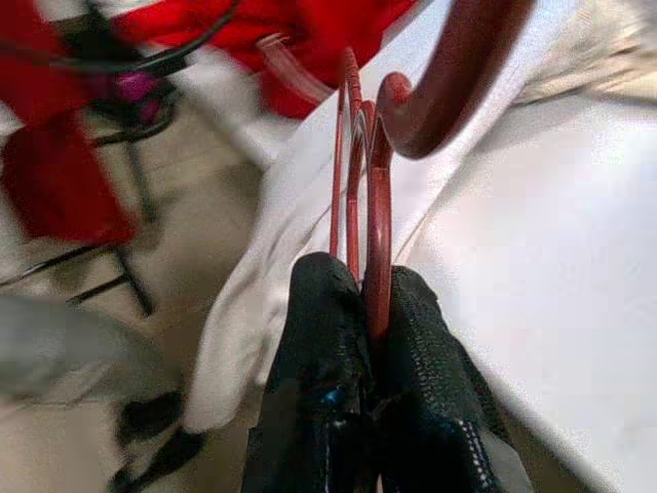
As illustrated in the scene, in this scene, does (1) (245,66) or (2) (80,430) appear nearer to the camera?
(1) (245,66)

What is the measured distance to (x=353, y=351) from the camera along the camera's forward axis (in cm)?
6.3

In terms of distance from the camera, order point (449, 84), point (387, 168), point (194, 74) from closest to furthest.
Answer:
point (449, 84) → point (387, 168) → point (194, 74)

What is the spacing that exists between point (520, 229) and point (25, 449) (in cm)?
95.6

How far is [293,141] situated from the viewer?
0.340 meters

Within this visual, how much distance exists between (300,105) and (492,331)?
0.762 ft

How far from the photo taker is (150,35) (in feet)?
1.371

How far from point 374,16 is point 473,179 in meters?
0.178

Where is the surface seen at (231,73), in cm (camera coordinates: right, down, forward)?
(-9.4, -16.8, 40.3)

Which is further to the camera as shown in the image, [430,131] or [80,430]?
[80,430]

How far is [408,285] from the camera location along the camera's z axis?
0.078 metres

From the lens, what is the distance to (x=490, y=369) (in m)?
0.234

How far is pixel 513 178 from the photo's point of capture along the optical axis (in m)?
0.344

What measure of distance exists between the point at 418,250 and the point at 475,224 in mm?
55

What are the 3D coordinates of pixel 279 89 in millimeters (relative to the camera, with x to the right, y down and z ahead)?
(-40, -131, 347)

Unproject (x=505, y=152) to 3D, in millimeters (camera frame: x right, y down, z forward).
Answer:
(158, -82, 365)

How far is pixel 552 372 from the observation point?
0.235 m

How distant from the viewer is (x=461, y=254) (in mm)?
285

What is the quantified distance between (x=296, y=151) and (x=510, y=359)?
214 mm

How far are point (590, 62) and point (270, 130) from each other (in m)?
0.326

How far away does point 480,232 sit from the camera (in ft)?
0.985

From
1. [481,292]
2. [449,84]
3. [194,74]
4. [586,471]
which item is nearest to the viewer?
[449,84]
